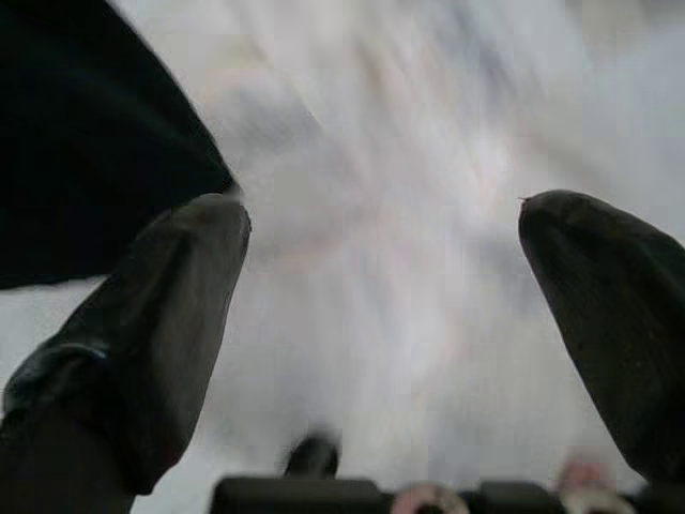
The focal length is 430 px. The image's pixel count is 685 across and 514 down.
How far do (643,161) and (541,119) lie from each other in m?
0.215

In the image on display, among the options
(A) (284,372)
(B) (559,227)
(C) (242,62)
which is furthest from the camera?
(C) (242,62)

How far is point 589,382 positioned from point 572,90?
87.5 cm

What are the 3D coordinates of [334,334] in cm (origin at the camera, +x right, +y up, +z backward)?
(-1.3, -12.3, -63.9)

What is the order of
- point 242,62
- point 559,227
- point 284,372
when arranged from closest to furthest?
point 559,227, point 284,372, point 242,62

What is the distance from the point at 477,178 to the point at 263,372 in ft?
1.506

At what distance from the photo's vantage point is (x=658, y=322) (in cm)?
6.3

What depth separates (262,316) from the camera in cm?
63.9

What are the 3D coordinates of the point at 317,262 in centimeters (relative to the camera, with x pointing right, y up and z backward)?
(-4.0, -1.8, -66.5)

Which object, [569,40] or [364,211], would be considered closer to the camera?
[364,211]

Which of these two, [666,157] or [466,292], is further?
[666,157]

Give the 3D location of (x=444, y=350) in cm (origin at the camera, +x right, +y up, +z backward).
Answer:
(15.1, -14.8, -64.4)

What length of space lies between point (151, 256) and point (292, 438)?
59.8 cm

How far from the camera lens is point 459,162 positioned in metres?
0.721

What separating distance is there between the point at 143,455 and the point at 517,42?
0.920 m

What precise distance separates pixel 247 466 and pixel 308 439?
9.3 centimetres

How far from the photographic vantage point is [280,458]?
1.958 ft

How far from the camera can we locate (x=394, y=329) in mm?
647

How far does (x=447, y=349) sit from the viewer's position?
25.37 inches

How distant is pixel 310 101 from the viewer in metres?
0.734

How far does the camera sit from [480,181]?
0.718 meters

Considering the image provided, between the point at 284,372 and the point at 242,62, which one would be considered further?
the point at 242,62

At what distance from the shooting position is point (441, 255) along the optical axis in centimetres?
67.9
